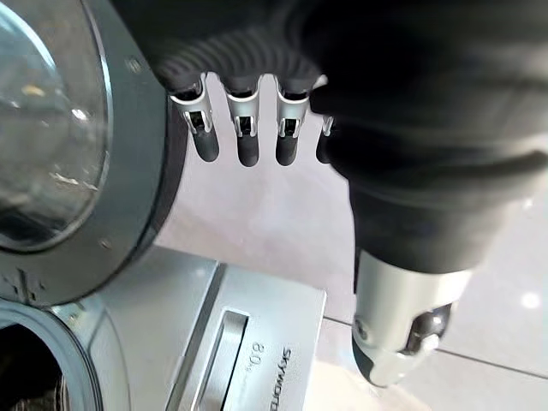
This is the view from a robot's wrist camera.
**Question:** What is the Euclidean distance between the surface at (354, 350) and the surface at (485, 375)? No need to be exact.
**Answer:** 97 cm.

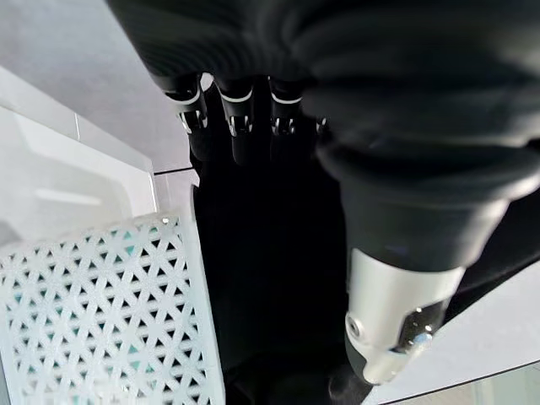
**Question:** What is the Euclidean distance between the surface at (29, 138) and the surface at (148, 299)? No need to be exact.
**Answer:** 20 cm.

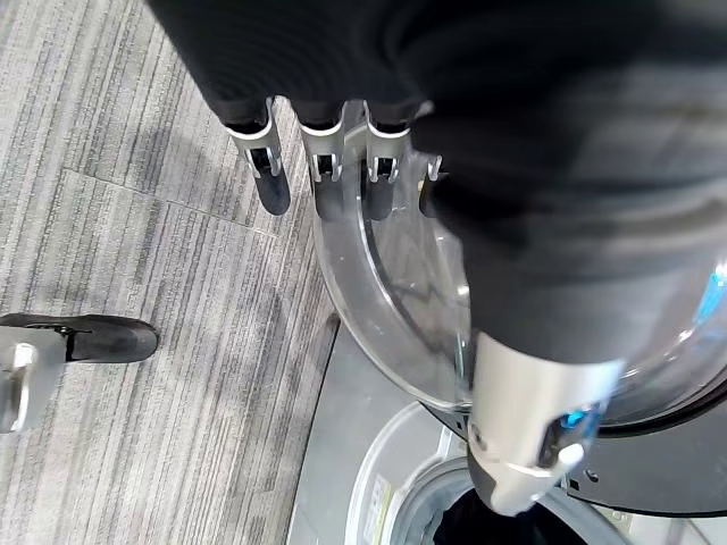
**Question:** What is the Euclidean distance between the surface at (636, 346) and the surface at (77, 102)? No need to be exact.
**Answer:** 61 cm.

